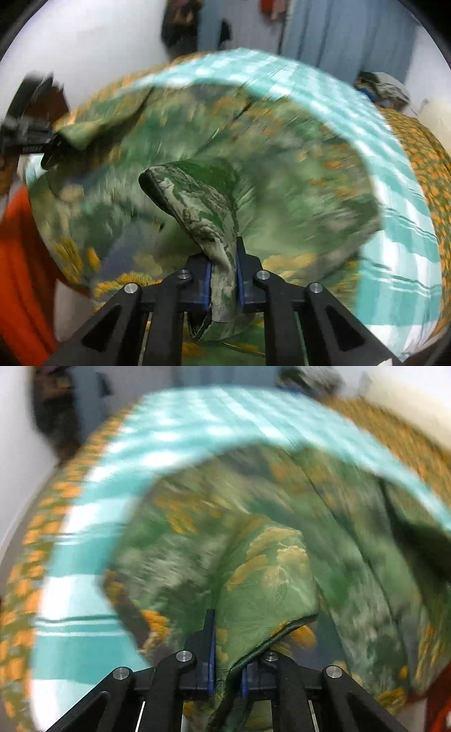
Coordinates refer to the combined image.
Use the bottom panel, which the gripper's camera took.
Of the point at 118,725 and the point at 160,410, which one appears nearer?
the point at 118,725

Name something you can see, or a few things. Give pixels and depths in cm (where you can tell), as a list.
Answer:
- orange patterned cover (427, 453)
- bed (70, 530): 33.4 cm

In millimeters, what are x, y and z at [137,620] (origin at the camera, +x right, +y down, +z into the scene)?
(-112, 90, 235)

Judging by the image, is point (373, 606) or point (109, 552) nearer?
point (373, 606)

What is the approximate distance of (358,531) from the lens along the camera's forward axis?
30.2cm

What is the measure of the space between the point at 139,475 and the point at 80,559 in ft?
0.812

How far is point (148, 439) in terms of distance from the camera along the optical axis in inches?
22.97

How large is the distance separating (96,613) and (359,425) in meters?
1.495

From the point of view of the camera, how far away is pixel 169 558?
0.286 m

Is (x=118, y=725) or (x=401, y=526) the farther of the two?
(x=401, y=526)

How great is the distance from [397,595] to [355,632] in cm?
11.1

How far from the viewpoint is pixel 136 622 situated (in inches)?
9.17

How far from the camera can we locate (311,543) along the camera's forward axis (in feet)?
0.931

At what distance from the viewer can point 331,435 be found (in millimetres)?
709

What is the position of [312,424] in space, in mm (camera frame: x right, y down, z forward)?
(400, -590, 776)

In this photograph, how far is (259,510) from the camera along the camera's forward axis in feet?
1.073

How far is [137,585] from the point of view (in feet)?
0.868

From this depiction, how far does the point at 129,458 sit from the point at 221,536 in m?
0.424
